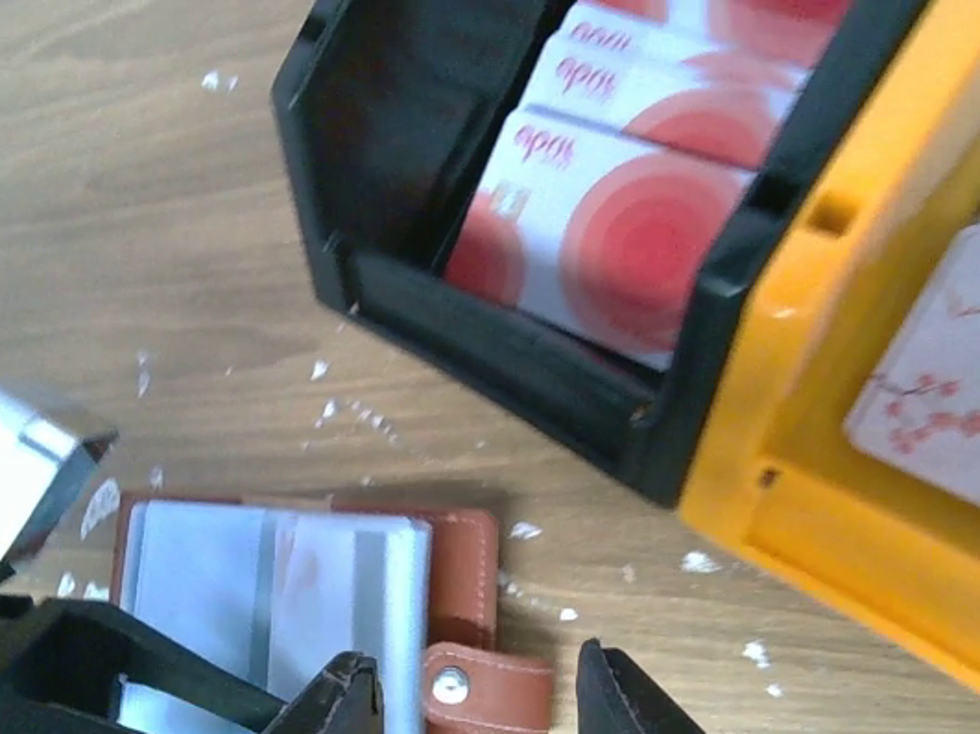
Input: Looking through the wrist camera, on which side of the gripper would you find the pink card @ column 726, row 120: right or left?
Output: Right.
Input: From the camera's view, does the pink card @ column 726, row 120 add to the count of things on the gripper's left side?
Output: No.
